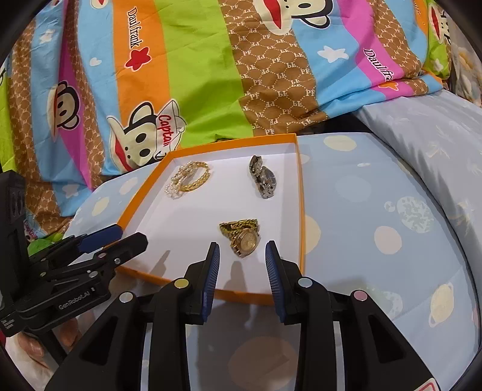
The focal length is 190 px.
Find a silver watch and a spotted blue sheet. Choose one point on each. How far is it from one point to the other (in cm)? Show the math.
Silver watch: pixel (263, 177), depth ≈ 20.3 cm
Spotted blue sheet: pixel (376, 225), depth ≈ 14.0 cm
Offset in the image plane ≈ 11.3 cm
Depth offset = 20.3 - 14.0 = 6.3 cm
Distance = √(offset in the image plane² + depth offset²) = √(11.3² + 6.3²) = 12.9 cm
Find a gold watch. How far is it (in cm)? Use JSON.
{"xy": [242, 236], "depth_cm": 16.0}
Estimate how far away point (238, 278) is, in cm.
14.6
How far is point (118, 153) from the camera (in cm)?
36.6
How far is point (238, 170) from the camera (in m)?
0.250
